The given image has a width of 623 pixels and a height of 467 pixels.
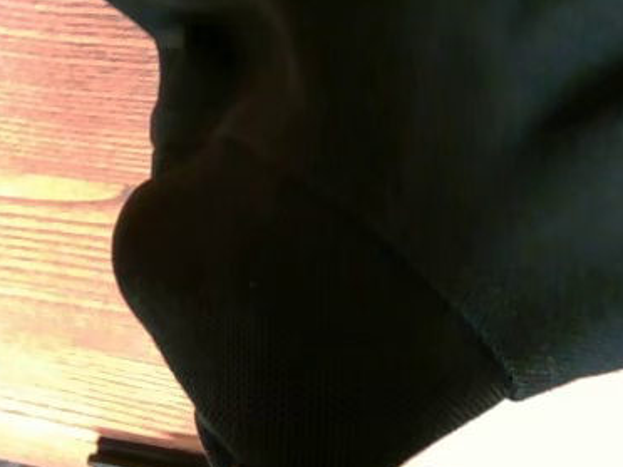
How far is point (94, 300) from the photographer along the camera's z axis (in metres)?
0.29

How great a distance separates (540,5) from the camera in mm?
151

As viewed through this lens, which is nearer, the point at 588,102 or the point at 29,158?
the point at 588,102

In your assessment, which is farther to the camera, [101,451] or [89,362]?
[101,451]

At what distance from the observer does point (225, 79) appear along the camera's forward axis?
18.4 centimetres

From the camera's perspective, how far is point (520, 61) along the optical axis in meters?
0.15

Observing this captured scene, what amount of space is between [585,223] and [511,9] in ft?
0.21

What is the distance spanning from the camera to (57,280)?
28.7 cm

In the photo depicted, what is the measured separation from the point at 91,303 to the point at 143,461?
0.13 m

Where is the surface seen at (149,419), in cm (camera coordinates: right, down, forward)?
(-10.5, 12.0, 34.8)

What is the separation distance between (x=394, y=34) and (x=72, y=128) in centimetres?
14.8

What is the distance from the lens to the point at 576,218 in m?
0.15

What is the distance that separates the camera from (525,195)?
6.03 inches

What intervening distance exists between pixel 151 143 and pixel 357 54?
0.11 m

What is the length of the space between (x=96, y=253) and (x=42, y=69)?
93mm

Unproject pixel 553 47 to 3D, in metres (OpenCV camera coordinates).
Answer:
(0.068, -0.052, 0.154)

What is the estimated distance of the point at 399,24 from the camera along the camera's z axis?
0.15 metres

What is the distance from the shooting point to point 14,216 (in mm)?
265

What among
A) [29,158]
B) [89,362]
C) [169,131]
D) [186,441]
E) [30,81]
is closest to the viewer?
[169,131]

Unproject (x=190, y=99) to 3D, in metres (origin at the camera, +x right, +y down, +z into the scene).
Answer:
(-0.042, -0.047, 0.190)

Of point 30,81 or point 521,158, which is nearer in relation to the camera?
point 521,158

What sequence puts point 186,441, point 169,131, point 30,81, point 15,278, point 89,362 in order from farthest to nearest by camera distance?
1. point 186,441
2. point 89,362
3. point 15,278
4. point 30,81
5. point 169,131
